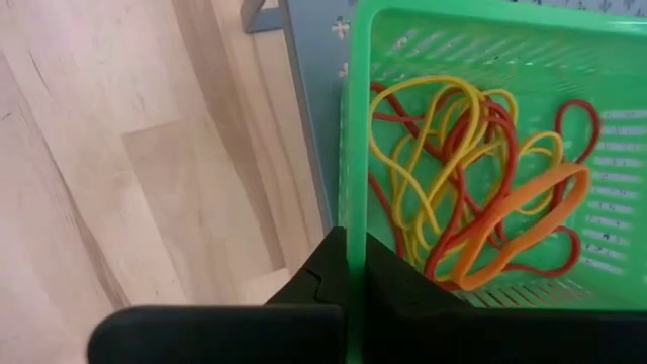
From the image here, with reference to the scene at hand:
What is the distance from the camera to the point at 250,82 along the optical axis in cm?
26.0

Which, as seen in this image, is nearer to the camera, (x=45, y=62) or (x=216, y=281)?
(x=45, y=62)

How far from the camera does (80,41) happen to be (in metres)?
0.222

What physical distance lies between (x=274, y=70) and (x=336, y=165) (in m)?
0.162

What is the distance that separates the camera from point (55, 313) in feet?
0.846

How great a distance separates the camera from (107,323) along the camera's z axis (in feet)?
0.115

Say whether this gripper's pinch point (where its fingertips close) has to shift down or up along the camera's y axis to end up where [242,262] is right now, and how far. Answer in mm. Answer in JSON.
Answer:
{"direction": "down", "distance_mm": 51}

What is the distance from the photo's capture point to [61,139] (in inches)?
9.14

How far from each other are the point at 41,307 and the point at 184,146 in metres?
0.168

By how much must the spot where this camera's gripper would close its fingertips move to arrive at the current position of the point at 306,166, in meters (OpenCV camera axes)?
(-0.024, -0.034, 0.181)

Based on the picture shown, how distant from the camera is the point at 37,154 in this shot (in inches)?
9.06

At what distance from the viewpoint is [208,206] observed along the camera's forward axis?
27.4cm

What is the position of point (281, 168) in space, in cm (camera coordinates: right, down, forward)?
(-3.5, -1.4, 28.4)

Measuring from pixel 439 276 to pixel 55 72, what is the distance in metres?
0.277

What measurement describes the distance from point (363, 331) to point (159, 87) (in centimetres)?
23.5

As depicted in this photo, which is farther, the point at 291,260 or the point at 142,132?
the point at 291,260

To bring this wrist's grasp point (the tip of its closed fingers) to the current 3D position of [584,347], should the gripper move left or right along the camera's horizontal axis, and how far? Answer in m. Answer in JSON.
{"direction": "right", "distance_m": 0.019}

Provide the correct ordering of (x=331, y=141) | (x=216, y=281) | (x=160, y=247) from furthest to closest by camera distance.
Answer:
(x=216, y=281), (x=160, y=247), (x=331, y=141)

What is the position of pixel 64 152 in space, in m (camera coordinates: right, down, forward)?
(-0.186, -0.023, 0.235)

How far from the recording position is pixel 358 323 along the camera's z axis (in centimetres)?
7.9

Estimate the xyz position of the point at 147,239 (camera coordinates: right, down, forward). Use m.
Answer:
(-0.142, 0.045, 0.265)

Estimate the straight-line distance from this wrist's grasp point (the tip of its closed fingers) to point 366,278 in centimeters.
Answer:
3.1

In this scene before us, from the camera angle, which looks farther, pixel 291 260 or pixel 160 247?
pixel 291 260

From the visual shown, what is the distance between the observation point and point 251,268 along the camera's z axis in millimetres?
297

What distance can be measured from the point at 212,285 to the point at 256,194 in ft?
0.299

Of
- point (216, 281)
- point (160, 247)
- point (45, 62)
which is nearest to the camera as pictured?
point (45, 62)

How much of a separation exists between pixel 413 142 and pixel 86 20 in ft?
0.763
